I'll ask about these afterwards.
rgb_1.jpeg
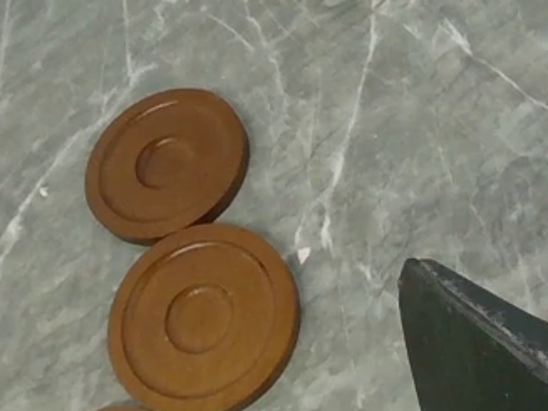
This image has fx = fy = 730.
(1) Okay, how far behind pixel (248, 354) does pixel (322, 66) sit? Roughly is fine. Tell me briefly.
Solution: I'd say 3 inches.
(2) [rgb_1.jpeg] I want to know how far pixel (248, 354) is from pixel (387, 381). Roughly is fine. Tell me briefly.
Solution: It's about 3 inches.
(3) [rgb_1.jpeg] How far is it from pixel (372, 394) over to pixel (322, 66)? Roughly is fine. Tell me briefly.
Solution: About 8 inches.
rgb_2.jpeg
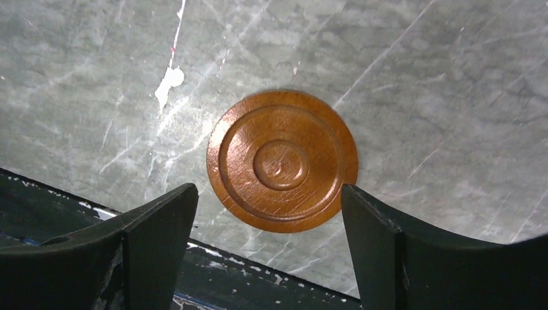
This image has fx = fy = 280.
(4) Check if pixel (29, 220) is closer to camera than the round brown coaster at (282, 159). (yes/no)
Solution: no
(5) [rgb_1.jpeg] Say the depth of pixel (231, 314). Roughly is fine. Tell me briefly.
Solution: Somewhere near 15 inches.
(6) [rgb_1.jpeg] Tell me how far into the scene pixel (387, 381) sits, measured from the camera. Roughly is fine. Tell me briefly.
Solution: The depth is 14 inches.
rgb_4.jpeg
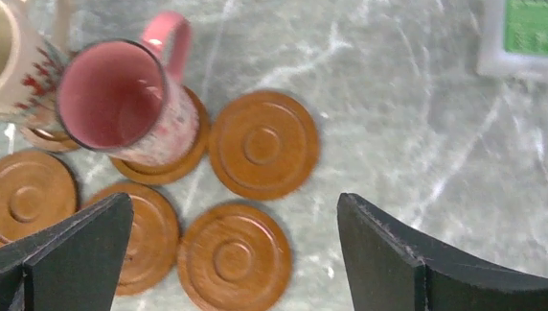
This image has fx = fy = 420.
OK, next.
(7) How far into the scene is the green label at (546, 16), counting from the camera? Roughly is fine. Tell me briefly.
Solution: Around 15 inches.
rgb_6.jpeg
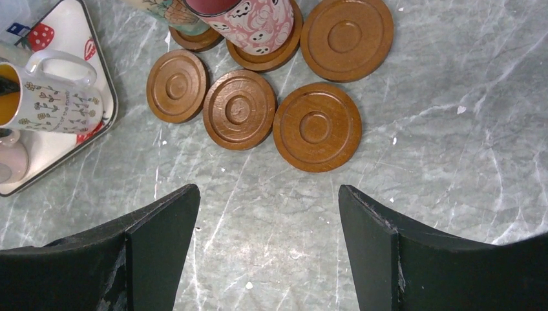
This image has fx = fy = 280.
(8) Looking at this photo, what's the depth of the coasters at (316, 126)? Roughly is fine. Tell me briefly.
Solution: Looks like 14 inches.
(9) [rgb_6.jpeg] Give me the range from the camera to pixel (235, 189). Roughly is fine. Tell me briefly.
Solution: Roughly 15 inches from the viewpoint.
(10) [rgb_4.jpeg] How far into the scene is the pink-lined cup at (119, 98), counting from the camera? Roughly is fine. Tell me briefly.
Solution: Somewhere near 15 inches.
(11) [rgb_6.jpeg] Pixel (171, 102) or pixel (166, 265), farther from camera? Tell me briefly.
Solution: The more distant is pixel (171, 102).
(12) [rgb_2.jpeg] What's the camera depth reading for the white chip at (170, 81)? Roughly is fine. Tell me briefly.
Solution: Roughly 8 inches from the viewpoint.
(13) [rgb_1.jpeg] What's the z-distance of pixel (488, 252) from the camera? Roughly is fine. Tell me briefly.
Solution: Around 15 inches.
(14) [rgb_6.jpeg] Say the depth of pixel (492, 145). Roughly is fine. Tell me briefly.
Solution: Roughly 11 inches from the viewpoint.
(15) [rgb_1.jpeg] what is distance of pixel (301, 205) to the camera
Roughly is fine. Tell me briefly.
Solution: 16 inches or so.
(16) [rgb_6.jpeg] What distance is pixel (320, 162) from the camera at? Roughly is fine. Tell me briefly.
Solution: I'd estimate 13 inches.
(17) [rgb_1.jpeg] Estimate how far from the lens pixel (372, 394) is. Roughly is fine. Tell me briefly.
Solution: Its depth is about 14 inches.
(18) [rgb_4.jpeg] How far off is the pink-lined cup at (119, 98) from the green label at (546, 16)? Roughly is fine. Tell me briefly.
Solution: I get 16 inches.
